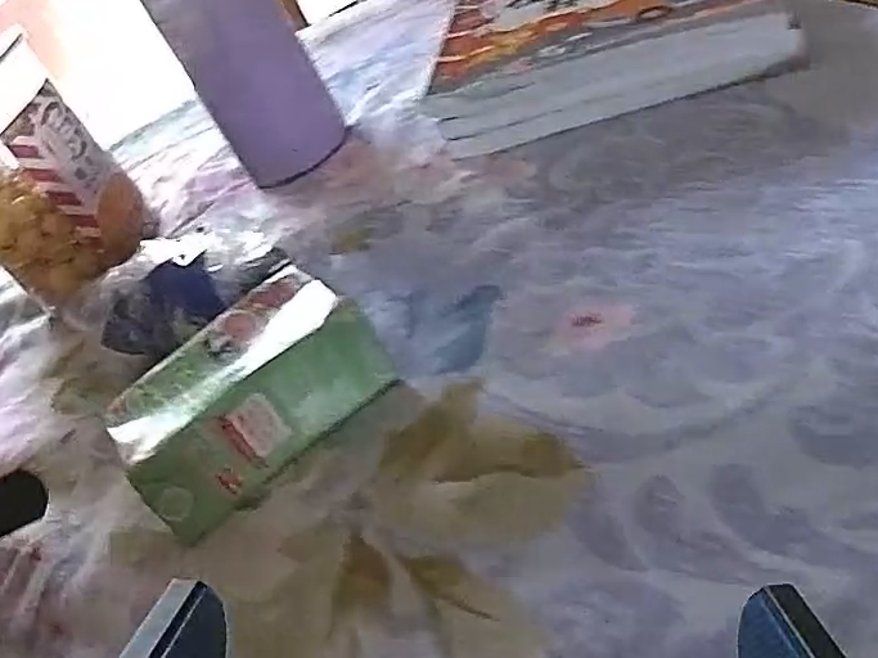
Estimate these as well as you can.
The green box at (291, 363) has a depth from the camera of 22.2 centimetres.
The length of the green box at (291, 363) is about 8.3 centimetres.
